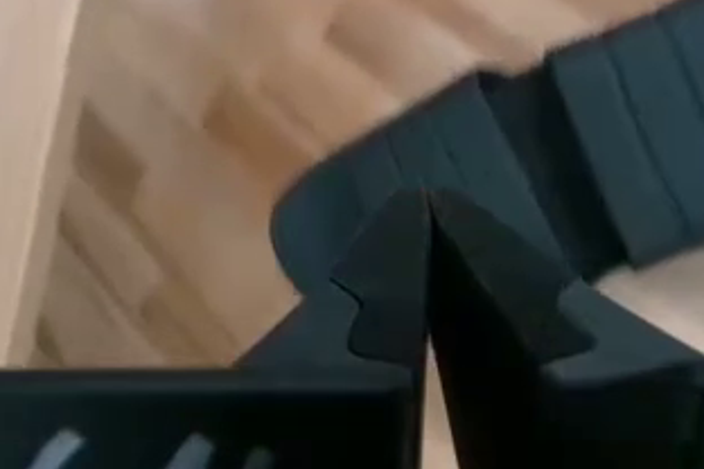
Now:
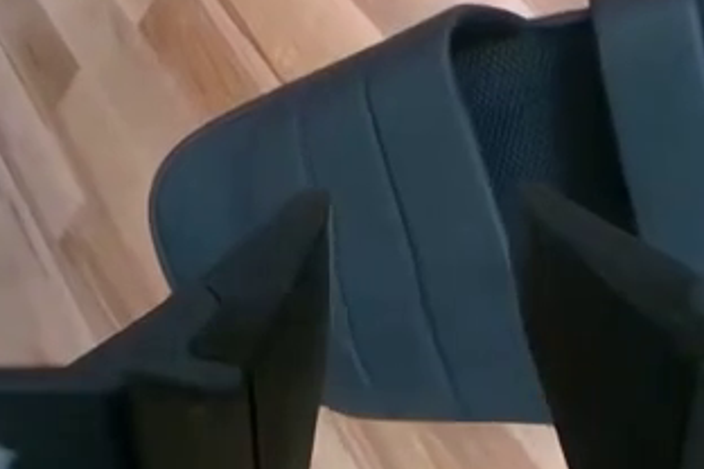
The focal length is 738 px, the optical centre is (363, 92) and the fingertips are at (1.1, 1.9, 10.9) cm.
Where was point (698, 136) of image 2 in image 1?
[622, 128]
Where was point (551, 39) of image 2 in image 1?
[525, 84]
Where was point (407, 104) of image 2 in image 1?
[463, 128]
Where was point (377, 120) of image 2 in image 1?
[445, 140]
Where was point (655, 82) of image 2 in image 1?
[595, 103]
